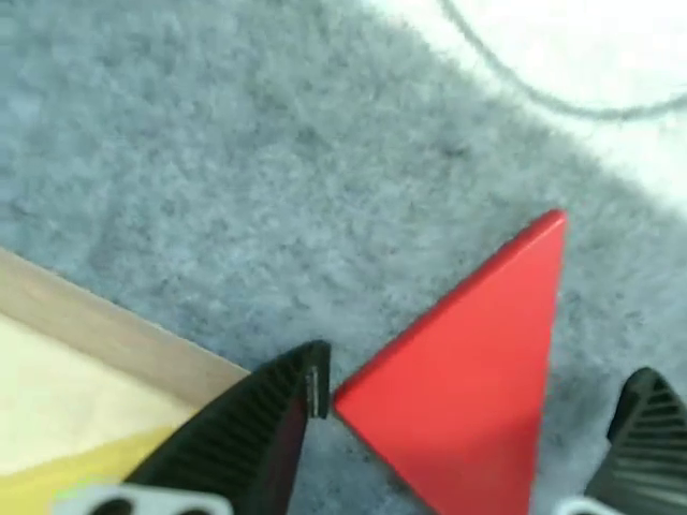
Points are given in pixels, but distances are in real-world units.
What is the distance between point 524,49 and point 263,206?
68mm

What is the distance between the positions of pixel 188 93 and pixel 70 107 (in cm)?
2.5

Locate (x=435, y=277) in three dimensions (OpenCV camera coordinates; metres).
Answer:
(0.019, 0.005, 0.115)

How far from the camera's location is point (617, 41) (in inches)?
4.25

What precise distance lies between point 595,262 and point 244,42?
0.095 metres

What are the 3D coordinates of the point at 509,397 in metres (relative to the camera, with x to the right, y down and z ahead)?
(0.035, 0.032, 0.110)

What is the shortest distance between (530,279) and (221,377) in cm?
7.3

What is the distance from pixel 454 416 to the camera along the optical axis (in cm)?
11.1

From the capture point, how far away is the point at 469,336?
107 millimetres

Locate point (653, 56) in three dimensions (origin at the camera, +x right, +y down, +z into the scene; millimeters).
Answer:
(67, -45, 109)

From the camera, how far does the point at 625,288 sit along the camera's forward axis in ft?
0.386

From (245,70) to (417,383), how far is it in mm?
79

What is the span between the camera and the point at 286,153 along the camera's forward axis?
108mm

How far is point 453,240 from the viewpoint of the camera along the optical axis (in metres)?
0.114

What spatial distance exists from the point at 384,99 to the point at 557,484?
10.6 cm

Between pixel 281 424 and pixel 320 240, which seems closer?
pixel 281 424

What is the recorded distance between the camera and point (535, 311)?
107mm

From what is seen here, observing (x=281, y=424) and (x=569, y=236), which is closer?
(x=281, y=424)

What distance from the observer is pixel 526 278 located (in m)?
0.106

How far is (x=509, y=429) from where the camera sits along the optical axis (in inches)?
4.42
